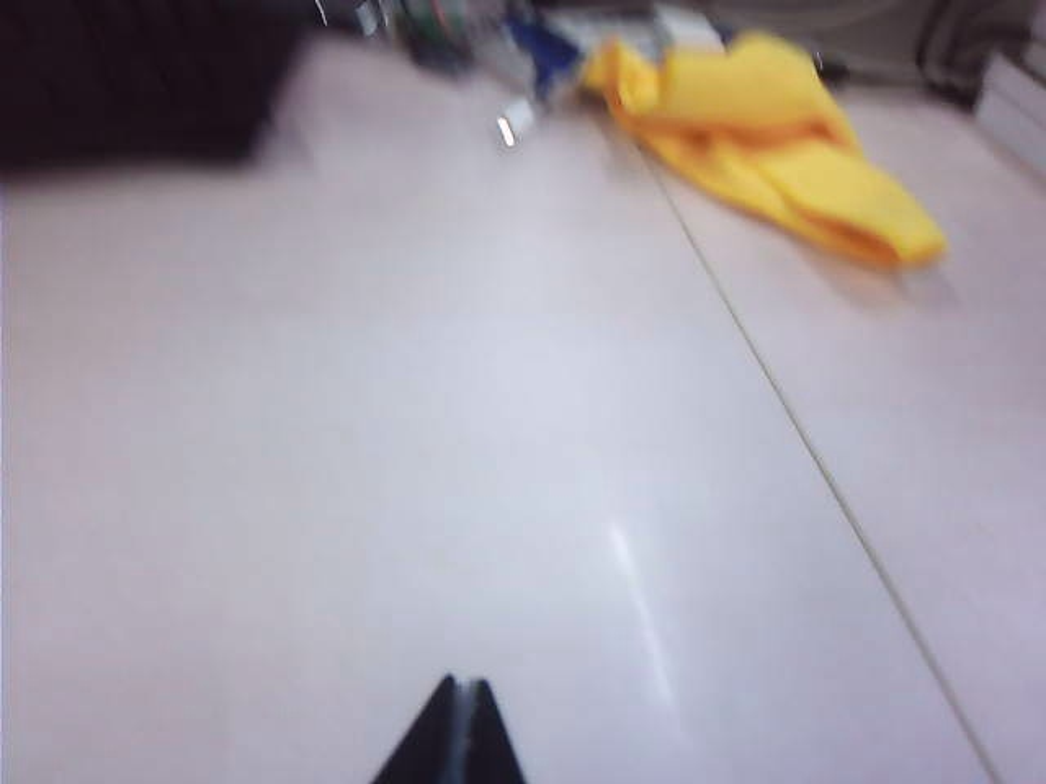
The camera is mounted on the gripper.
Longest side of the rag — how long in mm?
233
